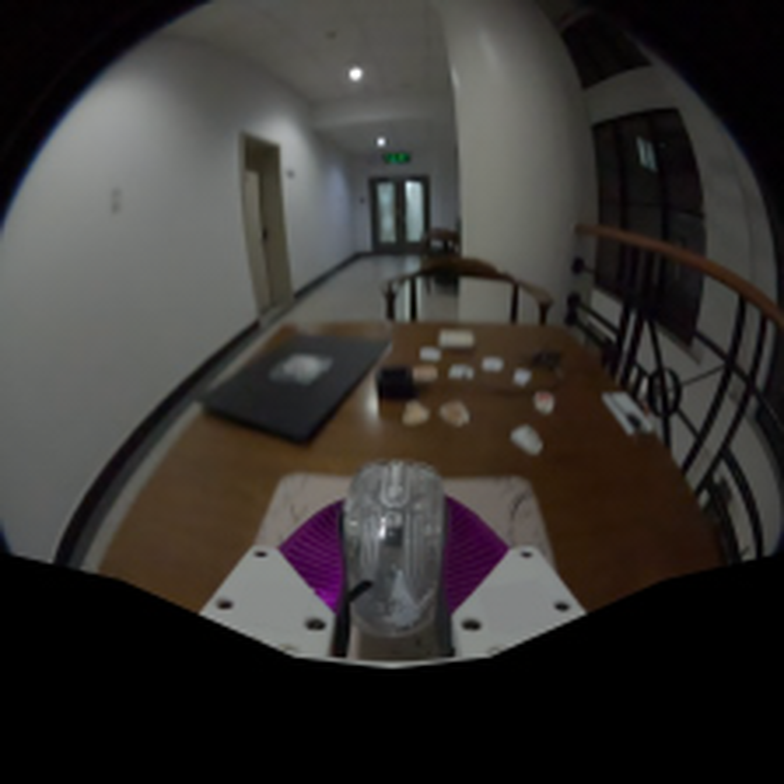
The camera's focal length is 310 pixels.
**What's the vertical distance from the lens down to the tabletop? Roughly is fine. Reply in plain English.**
It's 24 centimetres up.

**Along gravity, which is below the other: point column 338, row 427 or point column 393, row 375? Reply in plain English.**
Point column 338, row 427 is lower.

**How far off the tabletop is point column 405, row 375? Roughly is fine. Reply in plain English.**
It's 3 centimetres up.

